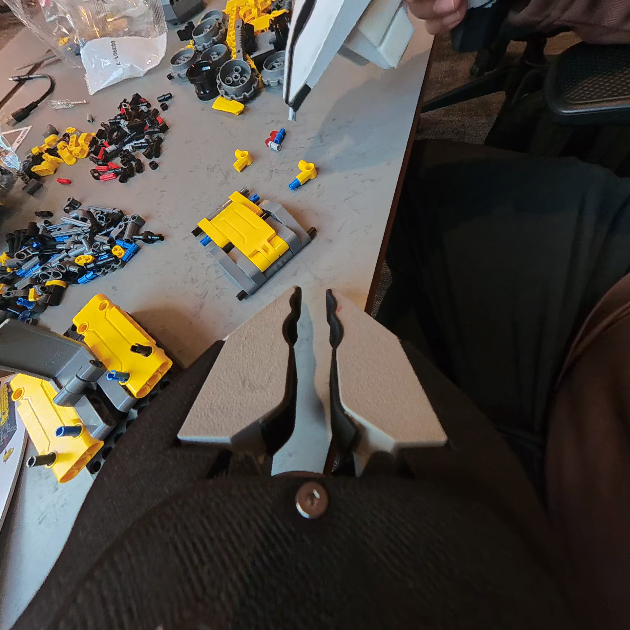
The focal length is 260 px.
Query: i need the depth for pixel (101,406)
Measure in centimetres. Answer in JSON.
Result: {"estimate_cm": 13.9}
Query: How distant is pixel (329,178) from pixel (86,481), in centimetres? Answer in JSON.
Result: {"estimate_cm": 25.0}
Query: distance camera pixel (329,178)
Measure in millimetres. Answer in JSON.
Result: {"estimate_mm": 199}
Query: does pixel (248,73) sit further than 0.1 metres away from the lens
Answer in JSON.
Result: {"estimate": true}
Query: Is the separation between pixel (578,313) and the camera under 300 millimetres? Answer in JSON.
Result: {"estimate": true}
